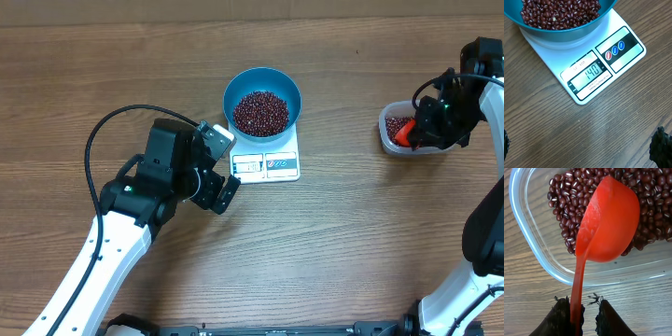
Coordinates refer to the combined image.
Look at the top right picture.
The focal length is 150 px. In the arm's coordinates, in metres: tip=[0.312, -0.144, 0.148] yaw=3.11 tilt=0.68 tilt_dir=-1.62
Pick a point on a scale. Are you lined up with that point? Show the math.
Scale: pixel (617, 60)
Going straight down, the gripper lands at: (580, 126)
Gap right in the image: about 0.060 m
Gap up in the image: about 0.106 m
Image right, in the arm's axes = (cos(yaw), sin(yaw)) = (cos(3.11), sin(3.11)) = (-1.000, 0.032)
Image up, in the arm's axes = (-sin(yaw), cos(yaw)) = (-0.032, -1.000)
Move = gap right * image right + gap up * image up = 0.060 * (-1.000, 0.032) + 0.106 * (-0.032, -1.000) = (-0.063, -0.104) m
Goal = tip + move = (0.312, -0.144) + (-0.063, -0.104) = (0.249, -0.248) m
Distance to move = sqrt((-0.063)^2 + (-0.104)^2) = 0.122 m
Lined up (within 0.02 m)? 0.122 >= 0.02, so no
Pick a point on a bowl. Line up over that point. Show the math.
Bowl: pixel (554, 33)
Going straight down, the gripper lands at: (580, 126)
Gap right in the image: about -0.032 m
Gap up in the image: about 0.106 m
Image right, in the arm's axes = (cos(yaw), sin(yaw)) = (cos(3.11), sin(3.11)) = (-1.000, 0.032)
Image up, in the arm's axes = (-sin(yaw), cos(yaw)) = (-0.032, -1.000)
Move = gap right * image right + gap up * image up = -0.032 * (-1.000, 0.032) + 0.106 * (-0.032, -1.000) = (0.029, -0.107) m
Goal = tip + move = (0.312, -0.144) + (0.029, -0.107) = (0.341, -0.251) m
Distance to move = sqrt(0.029^2 + (-0.107)^2) = 0.111 m
Lined up to begin with (within 0.02 m)? 0.111 >= 0.02, so no
